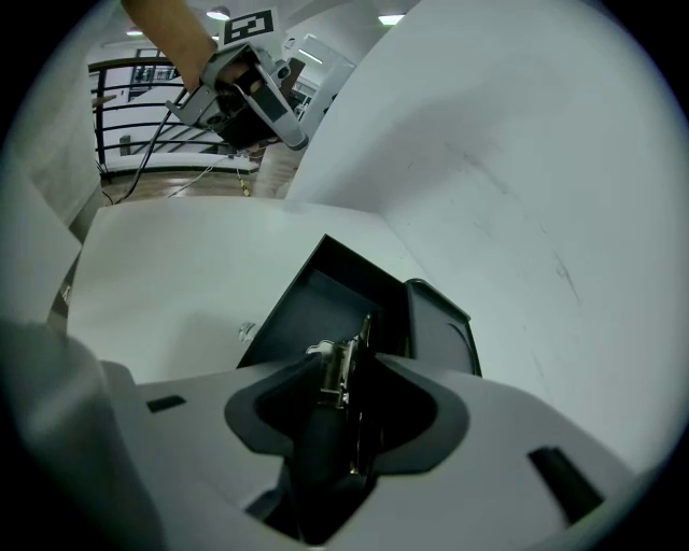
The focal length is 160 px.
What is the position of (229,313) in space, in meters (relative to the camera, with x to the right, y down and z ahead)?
(-0.110, 0.037, 0.132)

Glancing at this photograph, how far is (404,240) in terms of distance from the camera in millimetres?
459

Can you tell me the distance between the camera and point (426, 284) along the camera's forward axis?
0.196 metres

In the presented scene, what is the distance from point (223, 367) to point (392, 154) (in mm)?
607

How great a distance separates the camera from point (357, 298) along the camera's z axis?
0.222 meters

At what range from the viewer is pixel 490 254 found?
30.9 cm

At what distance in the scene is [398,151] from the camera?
0.412 m

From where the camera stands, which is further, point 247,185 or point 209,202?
point 247,185

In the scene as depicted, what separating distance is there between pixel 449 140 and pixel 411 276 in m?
0.379

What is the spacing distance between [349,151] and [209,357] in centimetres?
70.3

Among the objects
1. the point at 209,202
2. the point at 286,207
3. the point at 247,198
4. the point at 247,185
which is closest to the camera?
the point at 209,202

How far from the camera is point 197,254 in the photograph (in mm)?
140

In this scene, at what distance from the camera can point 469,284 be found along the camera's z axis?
13.89 inches

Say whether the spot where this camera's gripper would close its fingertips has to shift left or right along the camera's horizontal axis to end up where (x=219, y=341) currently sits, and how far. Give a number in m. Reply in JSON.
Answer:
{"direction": "left", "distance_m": 0.104}

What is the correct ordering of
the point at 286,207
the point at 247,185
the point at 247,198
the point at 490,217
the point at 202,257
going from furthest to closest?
the point at 247,185 > the point at 490,217 > the point at 286,207 > the point at 247,198 > the point at 202,257

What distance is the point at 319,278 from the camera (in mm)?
209

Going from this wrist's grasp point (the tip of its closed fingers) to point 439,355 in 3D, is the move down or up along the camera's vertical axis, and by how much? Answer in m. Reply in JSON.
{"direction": "down", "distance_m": 0.034}

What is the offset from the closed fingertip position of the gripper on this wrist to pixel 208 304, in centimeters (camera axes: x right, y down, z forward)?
(-12.3, -2.6, 1.8)

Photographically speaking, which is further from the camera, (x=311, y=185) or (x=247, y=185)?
(x=247, y=185)

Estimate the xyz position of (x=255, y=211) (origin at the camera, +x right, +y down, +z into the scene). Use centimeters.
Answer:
(-14.1, -9.8, 22.2)

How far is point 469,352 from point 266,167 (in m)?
2.305

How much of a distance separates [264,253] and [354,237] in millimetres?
193

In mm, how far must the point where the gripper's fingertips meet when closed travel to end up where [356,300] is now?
116

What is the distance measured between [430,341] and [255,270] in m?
0.209

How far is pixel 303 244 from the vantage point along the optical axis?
23.8cm

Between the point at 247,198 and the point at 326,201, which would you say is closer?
the point at 247,198

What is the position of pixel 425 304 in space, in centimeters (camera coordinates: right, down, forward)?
(9.8, 3.6, 18.9)
